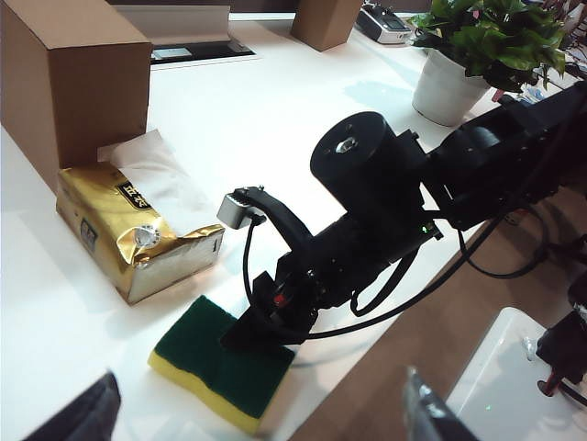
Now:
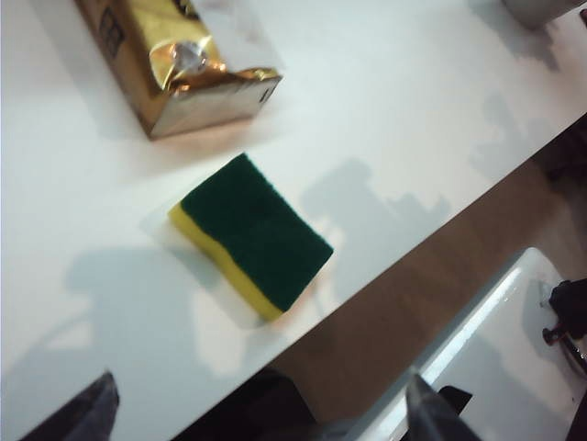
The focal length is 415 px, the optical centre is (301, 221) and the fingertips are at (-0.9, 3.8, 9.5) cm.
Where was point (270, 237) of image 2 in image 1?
[234, 356]
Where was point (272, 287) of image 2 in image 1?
[243, 398]
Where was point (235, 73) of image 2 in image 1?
[184, 236]
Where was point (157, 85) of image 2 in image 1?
[125, 263]
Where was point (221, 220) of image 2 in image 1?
[190, 354]
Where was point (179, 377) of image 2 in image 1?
out of view
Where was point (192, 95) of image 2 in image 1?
[152, 262]
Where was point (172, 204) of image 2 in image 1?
[149, 352]
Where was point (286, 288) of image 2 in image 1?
[256, 395]
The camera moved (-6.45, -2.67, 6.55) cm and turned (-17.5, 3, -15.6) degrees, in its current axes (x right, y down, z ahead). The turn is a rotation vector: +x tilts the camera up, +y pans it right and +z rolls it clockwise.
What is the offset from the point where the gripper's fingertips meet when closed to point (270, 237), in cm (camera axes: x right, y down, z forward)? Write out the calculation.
In image 1: (234, 356)
Lens distortion: small
Without the rotation = (234, 356) rotated by (17.5, -3, 15.6) degrees = (199, 202)
Shift in x = 199 - 270 = -71 px
Pixels from centre = 199 - 301 = -102 px
Depth = (focal length * move right - pixels from centre * move ahead) / shift = (415 * (-6.45) - (-102) * 6.55) / (-71) = (-2676.75 - (-668.1)) / (-71) = -2008.65 / (-71) = 28.3 cm
Right of the camera = (x - centre x) * depth / focal length = (270 - 301) * 28.3 / 415 = -2.1 cm
Down from the camera = (y - centre y) * depth / focal length = (237 - 221) * 28.3 / 415 = 1.1 cm
Offset = (right, down, depth) - fingertips = (-2.1, 1.1, 28.3) - (-0.9, 3.8, 9.5) = (-1.2, -2.7, 18.8) cm
If I closed now, would that point be between the fingertips? no
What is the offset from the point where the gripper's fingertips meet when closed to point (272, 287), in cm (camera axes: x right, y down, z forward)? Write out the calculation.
In image 1: (243, 398)
Lens distortion: small
Without the rotation = (243, 398) rotated by (17.5, -3, 15.6) degrees = (199, 241)
Shift in x = 199 - 272 = -73 px
Pixels from centre = 199 - 301 = -102 px
Depth = (focal length * move right - pixels from centre * move ahead) / shift = (415 * (-6.45) - (-102) * 6.55) / (-73) = (-2676.75 - (-668.1)) / (-73) = -2008.65 / (-73) = 27.5 cm
Right of the camera = (x - centre x) * depth / focal length = (272 - 301) * 27.5 / 415 = -1.9 cm
Down from the camera = (y - centre y) * depth / focal length = (287 - 221) * 27.5 / 415 = 4.4 cm
Offset = (right, down, depth) - fingertips = (-1.9, 4.4, 27.5) - (-0.9, 3.8, 9.5) = (-1.0, 0.6, 18.0) cm
If I closed now, would that point be between the fingertips? no
